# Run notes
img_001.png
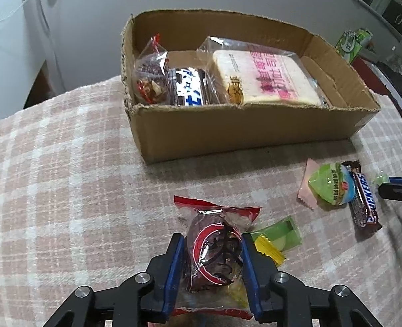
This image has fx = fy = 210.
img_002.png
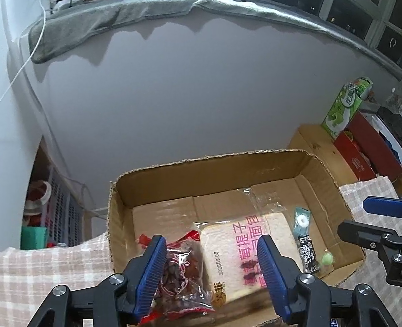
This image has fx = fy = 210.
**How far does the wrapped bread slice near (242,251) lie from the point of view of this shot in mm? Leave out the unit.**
178

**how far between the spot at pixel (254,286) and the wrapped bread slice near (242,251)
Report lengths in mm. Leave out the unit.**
37

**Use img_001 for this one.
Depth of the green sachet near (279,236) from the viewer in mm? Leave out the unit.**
140

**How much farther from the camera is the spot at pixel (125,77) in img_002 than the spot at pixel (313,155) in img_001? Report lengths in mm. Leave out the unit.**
290

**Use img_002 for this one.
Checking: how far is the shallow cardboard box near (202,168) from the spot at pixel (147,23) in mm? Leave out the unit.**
390

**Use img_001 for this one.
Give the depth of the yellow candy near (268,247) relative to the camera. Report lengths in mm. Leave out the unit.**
129

